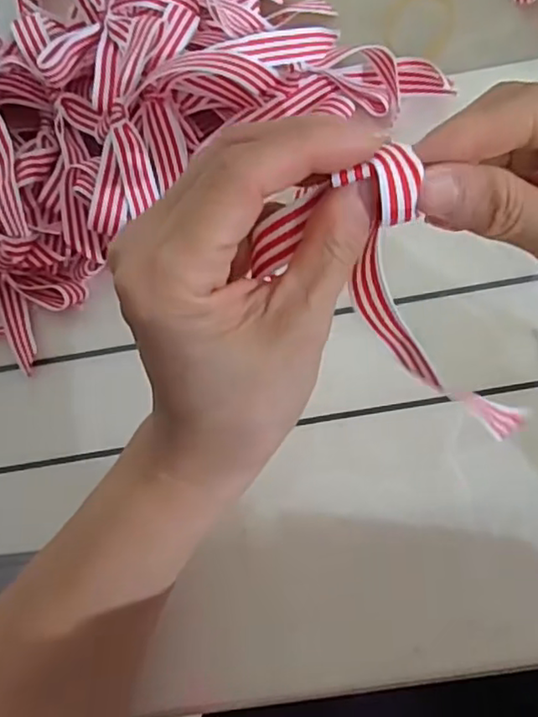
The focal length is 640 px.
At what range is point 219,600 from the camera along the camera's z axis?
0.282 metres

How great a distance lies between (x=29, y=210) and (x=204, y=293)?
0.183 m

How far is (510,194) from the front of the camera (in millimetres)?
173

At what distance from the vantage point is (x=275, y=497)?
0.940 feet

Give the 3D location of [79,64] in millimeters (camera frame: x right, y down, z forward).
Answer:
(-90, -142, 312)

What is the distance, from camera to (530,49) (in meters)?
0.325

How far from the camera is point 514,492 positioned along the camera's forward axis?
27.3 centimetres

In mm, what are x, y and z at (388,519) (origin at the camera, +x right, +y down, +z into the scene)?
(54, 72, 282)

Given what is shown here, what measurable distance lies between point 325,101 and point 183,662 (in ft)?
0.883

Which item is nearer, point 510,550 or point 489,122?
point 489,122

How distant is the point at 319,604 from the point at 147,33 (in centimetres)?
26.9

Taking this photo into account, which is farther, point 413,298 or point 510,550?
point 413,298

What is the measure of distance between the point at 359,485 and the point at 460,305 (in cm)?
9.9

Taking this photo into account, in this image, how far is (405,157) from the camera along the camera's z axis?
0.568 ft

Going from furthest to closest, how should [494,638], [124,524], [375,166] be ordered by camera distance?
[494,638] > [124,524] > [375,166]

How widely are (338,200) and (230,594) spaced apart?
0.184 meters

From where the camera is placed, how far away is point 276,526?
28.6 cm

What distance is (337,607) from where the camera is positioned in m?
0.277

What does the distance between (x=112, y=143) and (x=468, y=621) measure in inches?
10.22

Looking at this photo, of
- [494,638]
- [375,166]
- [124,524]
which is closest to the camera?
[375,166]

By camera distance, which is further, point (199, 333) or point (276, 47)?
point (276, 47)

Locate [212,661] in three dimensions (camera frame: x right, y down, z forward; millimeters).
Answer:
(-23, 128, 275)

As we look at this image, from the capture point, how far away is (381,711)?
0.424 meters
